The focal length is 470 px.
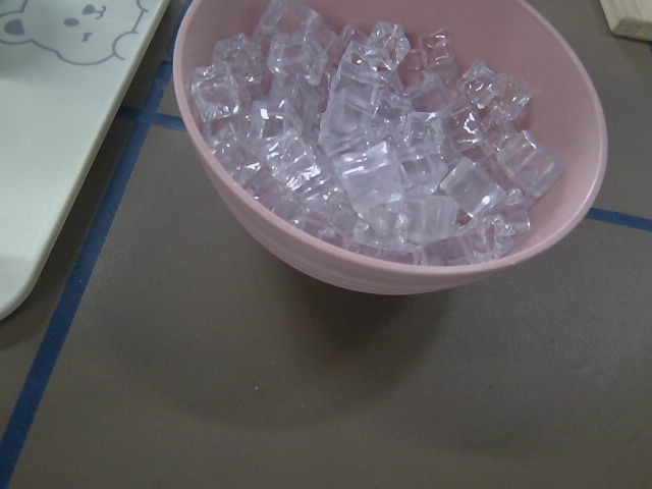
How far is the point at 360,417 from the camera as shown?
0.783ft

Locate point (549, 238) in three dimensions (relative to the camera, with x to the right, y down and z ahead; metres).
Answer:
(0.090, -0.003, 0.191)

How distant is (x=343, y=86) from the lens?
0.841 feet

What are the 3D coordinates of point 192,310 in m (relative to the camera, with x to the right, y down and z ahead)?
(-0.071, 0.033, 0.249)

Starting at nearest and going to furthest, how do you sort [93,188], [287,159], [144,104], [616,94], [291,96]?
[287,159]
[291,96]
[93,188]
[144,104]
[616,94]

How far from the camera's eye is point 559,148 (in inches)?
9.79

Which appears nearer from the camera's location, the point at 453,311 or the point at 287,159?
the point at 287,159

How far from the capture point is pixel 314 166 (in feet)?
0.73

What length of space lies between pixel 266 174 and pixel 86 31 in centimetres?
21.0

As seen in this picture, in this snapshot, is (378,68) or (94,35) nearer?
(378,68)

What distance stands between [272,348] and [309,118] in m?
0.12

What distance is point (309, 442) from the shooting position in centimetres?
22.9

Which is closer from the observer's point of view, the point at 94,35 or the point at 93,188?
the point at 93,188

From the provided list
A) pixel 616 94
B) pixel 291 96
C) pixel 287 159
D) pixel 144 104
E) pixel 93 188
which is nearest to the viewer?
pixel 287 159

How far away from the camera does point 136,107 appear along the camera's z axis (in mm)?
302

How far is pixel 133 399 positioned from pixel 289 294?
3.64 inches

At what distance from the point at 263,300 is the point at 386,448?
98 mm

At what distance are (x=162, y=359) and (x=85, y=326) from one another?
0.04 m

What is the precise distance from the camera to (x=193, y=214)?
0.27 metres

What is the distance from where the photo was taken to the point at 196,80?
0.21 m

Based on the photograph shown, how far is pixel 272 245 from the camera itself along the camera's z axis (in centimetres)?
20.1

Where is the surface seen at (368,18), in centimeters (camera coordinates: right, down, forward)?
(2.5, -13.8, 28.6)

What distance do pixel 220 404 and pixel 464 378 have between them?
12.9 centimetres
